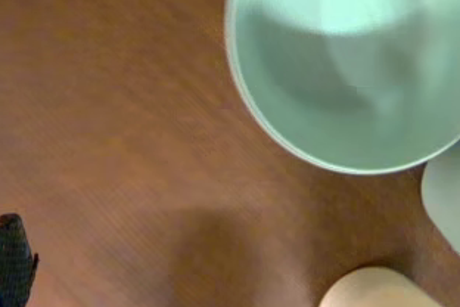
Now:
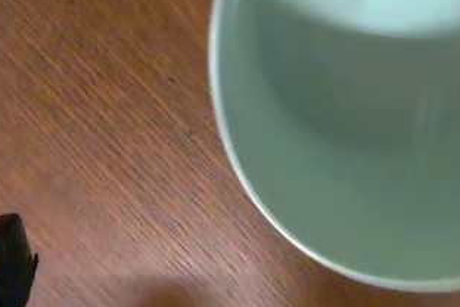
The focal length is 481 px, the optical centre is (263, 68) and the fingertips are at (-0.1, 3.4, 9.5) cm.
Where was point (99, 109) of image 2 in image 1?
[164, 94]
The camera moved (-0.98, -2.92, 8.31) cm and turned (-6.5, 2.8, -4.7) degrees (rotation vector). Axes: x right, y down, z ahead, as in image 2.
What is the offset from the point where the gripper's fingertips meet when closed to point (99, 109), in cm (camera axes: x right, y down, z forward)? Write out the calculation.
In image 1: (164, 94)
Lens distortion: small
With the camera's turn undone = (164, 94) rotated by (6.5, -2.8, 4.7) degrees = (140, 30)
Shift in y = 30 − 109 = -79 px
Pixels from centre = 30 − 68 = -38 px
Depth = (focal length × move down − pixels from centre × move ahead) / shift = (481 × (-2.92) − (-38) × 8.31) / (-79) = (-1404.52 − (-315.78)) / (-79) = -1088.74 / (-79) = 13.8 cm
Right of the camera = (x − centre x) × depth / focal length = (99 − 263) × 13.8 / 481 = -4.7 cm
Down from the camera = (y − centre y) × depth / focal length = (109 − 68) × 13.8 / 481 = 1.2 cm
From the fingertips = (right, down, depth) − fingertips = (-4.7, 1.2, 13.8) − (-0.1, 3.4, 9.5) = (-4.6, -2.2, 4.3) cm
Between the fingers? no
